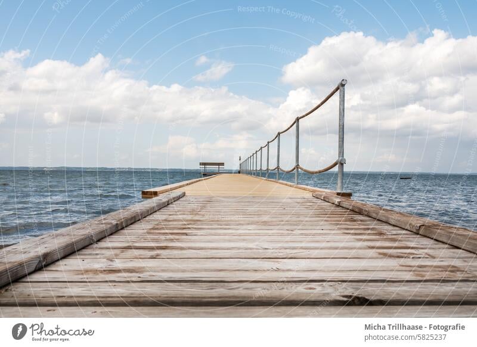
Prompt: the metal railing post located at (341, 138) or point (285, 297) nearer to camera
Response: point (285, 297)

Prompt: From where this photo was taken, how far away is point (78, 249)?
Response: 2.25 m

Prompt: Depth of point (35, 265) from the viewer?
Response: 1.99 m

